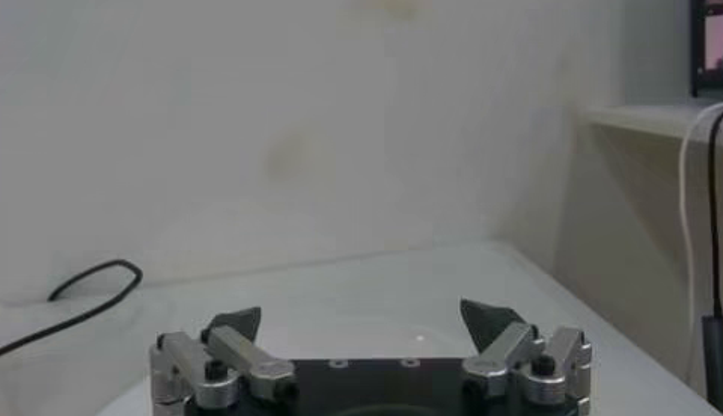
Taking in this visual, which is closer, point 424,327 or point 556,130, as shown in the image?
point 424,327

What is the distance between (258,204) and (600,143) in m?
0.455

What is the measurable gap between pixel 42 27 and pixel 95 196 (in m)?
0.197

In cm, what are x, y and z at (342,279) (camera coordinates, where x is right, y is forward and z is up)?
(-2.3, 59.1, -8.4)

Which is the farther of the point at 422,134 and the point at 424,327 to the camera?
the point at 422,134

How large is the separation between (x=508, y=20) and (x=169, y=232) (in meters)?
0.493

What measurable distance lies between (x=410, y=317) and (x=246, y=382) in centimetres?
35.6

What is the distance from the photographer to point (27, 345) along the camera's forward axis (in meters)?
0.506

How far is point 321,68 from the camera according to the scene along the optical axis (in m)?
0.587

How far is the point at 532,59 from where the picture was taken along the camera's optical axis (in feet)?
2.055

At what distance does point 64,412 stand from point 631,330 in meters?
0.722

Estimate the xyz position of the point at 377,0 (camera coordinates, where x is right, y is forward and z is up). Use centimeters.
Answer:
(1.8, 57.9, 24.3)

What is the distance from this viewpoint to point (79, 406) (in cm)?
40.1

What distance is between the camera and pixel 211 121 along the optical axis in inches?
22.91

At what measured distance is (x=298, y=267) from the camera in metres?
0.637

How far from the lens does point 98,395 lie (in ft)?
1.358

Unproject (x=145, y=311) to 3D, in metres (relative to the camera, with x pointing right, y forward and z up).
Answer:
(-0.246, 0.554, -0.117)

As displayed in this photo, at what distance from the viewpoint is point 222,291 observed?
58.7 cm

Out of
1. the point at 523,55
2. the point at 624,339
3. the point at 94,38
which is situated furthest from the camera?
the point at 523,55

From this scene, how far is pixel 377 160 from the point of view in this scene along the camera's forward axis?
2.051ft

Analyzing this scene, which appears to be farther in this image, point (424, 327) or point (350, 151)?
point (350, 151)

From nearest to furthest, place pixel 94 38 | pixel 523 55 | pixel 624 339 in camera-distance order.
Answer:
pixel 624 339, pixel 94 38, pixel 523 55

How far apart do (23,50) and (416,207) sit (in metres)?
0.496
